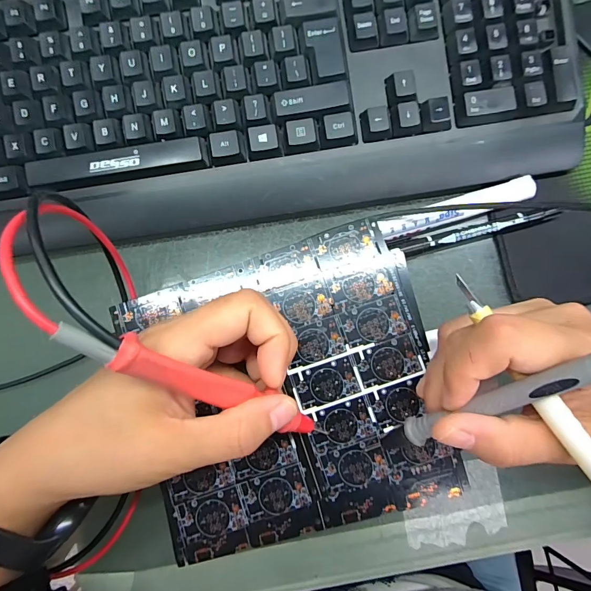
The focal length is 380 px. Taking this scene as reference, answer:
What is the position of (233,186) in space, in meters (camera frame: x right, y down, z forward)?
(-0.041, -0.072, 0.252)

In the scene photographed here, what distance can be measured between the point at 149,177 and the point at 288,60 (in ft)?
0.375

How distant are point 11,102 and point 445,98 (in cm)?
27.3

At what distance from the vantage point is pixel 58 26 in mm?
241

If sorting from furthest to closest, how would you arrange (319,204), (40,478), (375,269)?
1. (319,204)
2. (375,269)
3. (40,478)

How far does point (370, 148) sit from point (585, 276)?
0.172 m

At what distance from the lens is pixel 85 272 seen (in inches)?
10.23

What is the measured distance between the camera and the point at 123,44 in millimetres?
242

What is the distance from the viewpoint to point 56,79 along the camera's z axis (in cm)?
24.2

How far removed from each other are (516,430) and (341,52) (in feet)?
0.765

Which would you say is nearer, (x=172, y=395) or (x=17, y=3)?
(x=172, y=395)

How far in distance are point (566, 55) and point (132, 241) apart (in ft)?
1.003

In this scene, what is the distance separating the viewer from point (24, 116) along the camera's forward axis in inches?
9.50

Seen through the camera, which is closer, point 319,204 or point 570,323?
point 570,323

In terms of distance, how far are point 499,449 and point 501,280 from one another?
0.470ft

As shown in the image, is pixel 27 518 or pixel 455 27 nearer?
pixel 27 518

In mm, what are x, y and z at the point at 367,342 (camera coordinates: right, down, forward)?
(42, 28, 221)

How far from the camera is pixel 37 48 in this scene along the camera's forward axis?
241mm

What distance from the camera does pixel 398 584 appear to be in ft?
1.080

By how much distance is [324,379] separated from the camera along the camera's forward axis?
0.219 m

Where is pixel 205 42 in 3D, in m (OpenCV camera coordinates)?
(-0.056, -0.158, 0.242)

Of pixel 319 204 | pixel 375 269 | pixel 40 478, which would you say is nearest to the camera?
pixel 40 478

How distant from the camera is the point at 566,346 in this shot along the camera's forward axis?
0.146 metres
